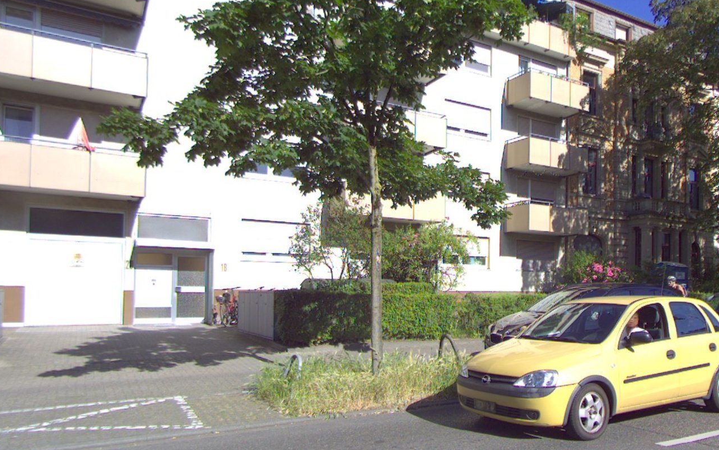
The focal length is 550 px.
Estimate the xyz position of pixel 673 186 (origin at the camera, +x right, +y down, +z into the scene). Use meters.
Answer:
(17.34, -2.06, 29.57)

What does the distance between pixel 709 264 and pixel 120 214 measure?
29.4 metres

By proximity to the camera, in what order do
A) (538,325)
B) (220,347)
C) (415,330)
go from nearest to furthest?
(538,325)
(220,347)
(415,330)

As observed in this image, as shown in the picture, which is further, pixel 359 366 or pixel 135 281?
pixel 135 281

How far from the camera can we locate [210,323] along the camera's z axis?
16708mm

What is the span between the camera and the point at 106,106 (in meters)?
5.61

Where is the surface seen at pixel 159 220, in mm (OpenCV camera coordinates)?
(-6201, -86, 17943)

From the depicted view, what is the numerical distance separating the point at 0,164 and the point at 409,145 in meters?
11.7

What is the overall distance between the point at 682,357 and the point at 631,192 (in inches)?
960

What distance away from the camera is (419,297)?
43.7ft

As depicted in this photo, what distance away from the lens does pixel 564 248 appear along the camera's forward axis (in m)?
25.6

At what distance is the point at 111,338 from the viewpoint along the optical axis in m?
12.9

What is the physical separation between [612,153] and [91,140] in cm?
2312

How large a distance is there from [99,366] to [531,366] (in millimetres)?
7346

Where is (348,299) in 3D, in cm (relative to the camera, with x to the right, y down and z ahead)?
(-23, 162, 1243)

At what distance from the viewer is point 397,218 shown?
21.8 metres

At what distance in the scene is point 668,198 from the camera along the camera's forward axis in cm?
2741

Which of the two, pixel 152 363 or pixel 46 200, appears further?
pixel 46 200

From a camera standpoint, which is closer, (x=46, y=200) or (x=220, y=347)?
(x=220, y=347)

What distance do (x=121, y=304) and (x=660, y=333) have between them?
15.3m

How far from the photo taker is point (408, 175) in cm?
874

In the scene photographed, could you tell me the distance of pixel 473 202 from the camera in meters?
9.40

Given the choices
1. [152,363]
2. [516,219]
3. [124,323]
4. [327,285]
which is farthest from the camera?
[516,219]
